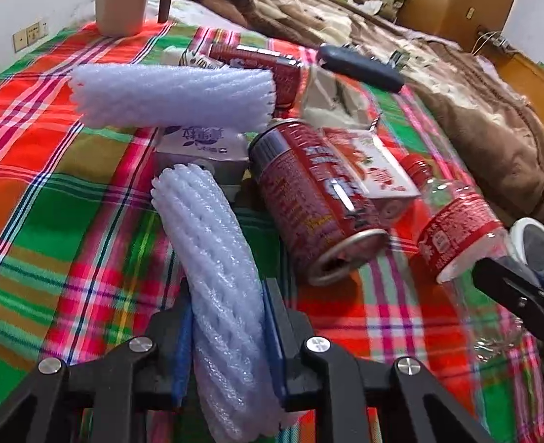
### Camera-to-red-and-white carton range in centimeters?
19.3 cm

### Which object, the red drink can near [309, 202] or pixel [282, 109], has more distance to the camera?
Pixel [282, 109]

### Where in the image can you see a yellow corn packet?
Not in this picture

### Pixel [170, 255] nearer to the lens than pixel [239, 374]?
No

